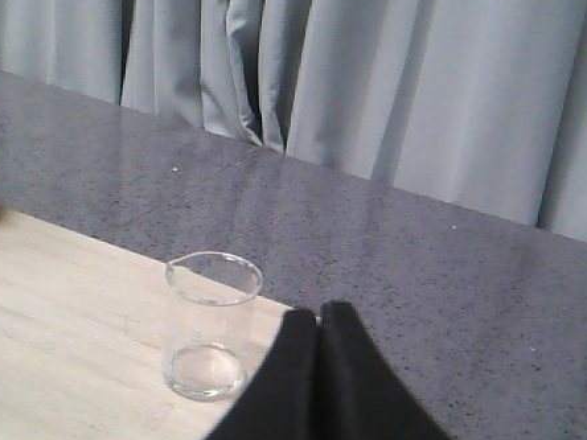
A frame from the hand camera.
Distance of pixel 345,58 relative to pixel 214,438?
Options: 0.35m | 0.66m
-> 0.66m
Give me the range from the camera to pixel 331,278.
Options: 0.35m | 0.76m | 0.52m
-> 0.52m
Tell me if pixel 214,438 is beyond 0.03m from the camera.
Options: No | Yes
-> Yes
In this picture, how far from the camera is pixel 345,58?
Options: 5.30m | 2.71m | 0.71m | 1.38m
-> 0.71m
